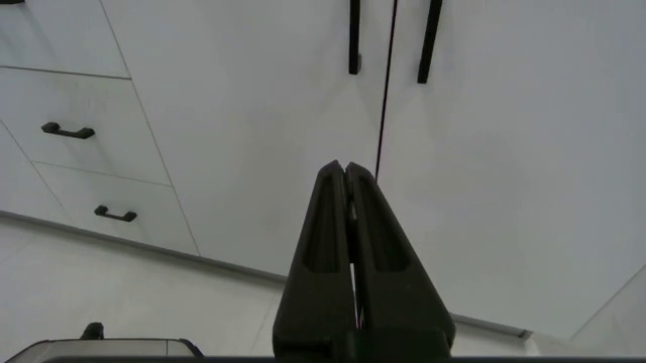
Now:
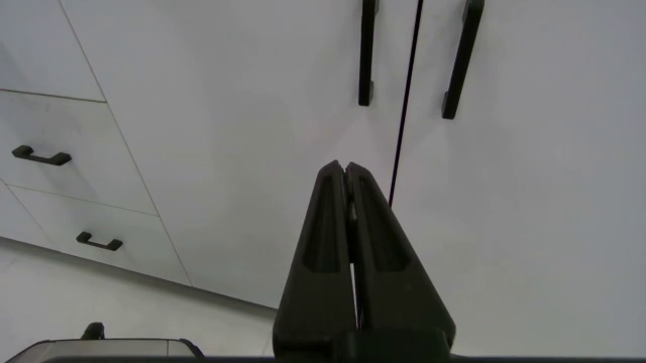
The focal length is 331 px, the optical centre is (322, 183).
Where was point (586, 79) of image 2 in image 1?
[528, 47]
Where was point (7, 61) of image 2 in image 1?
[44, 43]
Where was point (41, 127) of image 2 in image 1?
[69, 104]
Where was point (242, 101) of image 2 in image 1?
[251, 74]
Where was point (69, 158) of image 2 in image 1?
[92, 133]
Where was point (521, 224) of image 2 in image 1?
[487, 177]
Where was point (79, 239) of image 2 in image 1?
[96, 212]
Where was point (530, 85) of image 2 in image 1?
[486, 53]
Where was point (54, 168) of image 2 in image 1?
[78, 142]
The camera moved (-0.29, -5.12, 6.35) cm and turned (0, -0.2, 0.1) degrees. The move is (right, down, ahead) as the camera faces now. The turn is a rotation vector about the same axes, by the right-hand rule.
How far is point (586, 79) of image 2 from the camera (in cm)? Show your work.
Same point in image 1: (528, 47)
Lens distortion: small
Corrected for the turn = (528, 47) rotated by (0, 0.2, -0.1) degrees = (529, 46)
Parallax in x = 529 - 586 = -57 px
Pixels from centre = 529 - 322 = 207 px
Depth = (focal length · move right - pixels from centre · move ahead) / parallax = (331 · (-0.29) - 207 · 6.35) / (-57) = (-95.99 - 1314.45) / (-57) = -1410.44 / (-57) = 24.7 cm
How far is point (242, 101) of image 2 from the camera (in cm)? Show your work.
Same point in image 1: (251, 74)
Lens distortion: small
Corrected for the turn = (251, 74) rotated by (0, 0.2, -0.1) degrees = (252, 74)
Parallax in y = 74 - 101 = -27 px
Pixels from centre = 74 - 183 = -109 px
Depth = (focal length · move down - pixels from centre · move ahead) / parallax = (331 · (-5.12) - (-109) · 6.35) / (-27) = (-1694.72 - (-692.15)) / (-27) = -1002.57 / (-27) = 37.1 cm
